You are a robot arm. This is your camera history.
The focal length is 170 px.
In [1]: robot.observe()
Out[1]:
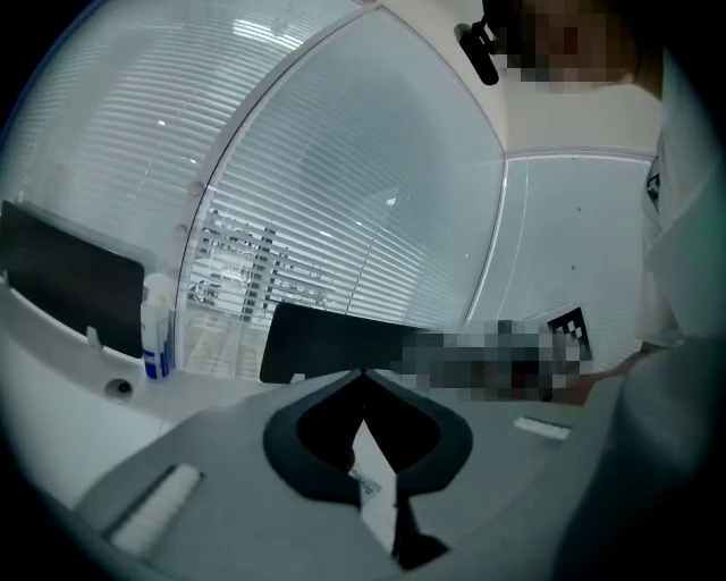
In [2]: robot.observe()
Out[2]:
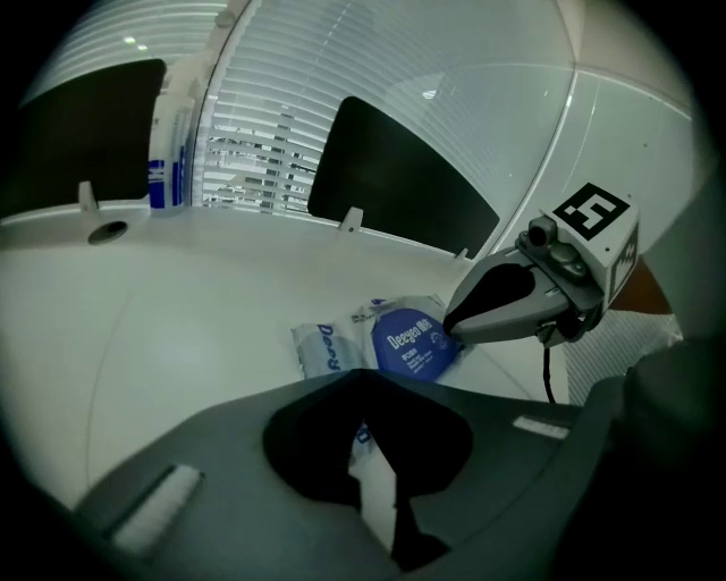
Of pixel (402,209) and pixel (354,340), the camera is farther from pixel (402,209).
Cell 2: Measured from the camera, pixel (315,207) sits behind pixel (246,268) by 14.7 cm.
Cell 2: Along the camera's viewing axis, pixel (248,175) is 24.4 cm out.
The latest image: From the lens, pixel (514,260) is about 13.7 cm away.
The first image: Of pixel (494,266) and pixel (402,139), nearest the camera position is pixel (402,139).
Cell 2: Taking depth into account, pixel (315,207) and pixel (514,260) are 32.9 cm apart.
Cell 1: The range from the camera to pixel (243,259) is 32.7 cm.
